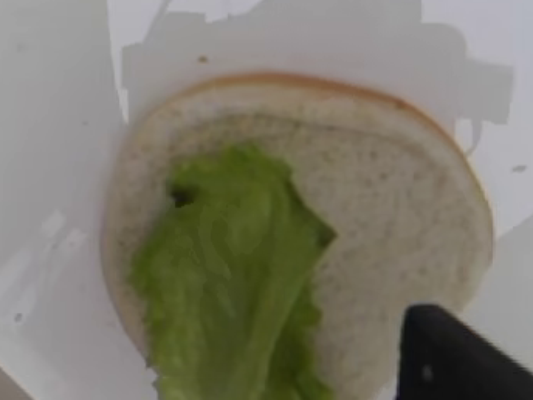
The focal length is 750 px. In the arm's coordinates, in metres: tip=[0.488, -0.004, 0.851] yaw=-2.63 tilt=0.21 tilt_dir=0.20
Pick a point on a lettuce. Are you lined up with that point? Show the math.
Lettuce: pixel (222, 270)
Where the gripper would land: (212, 236)
Error right in the image ≈ 0.003 m
Error up in the image ≈ -0.007 m
Image right, in the arm's axes = (cos(yaw), sin(yaw)) = (cos(-2.63), sin(-2.63)) = (-0.872, -0.490)
Image up, in the arm's axes = (-sin(yaw), cos(yaw)) = (0.490, -0.872)
Move = error right × image right + error up × image up = 0.003 × (-0.872, -0.490) + (-0.007) × (0.490, -0.872) = (-0.006, 0.005) m
Target = tip + move = (0.488, -0.004) + (-0.006, 0.005) = (0.482, 0.001) m
Length of the move = √((-0.006)² + 0.005²) = 0.008 m
Lined up (within 0.02 m)? 0.008 < 0.02, so yes
